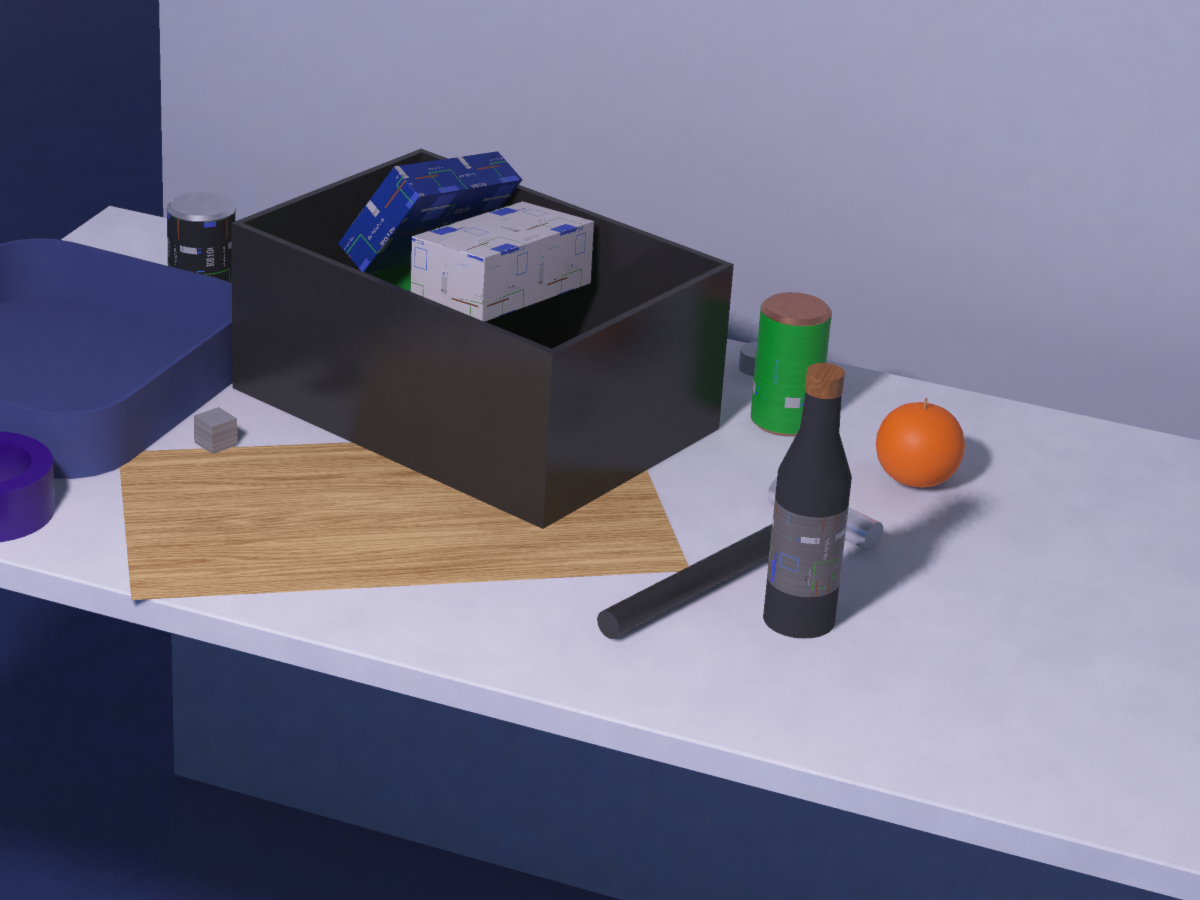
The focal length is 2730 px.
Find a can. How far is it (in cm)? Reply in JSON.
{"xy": [787, 358], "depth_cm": 251.0}
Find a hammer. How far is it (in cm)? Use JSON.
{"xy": [715, 573], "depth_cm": 228.7}
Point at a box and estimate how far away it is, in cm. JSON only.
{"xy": [425, 205], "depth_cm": 247.8}
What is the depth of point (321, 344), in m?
2.471
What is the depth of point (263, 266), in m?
2.484
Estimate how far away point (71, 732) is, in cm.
351.2
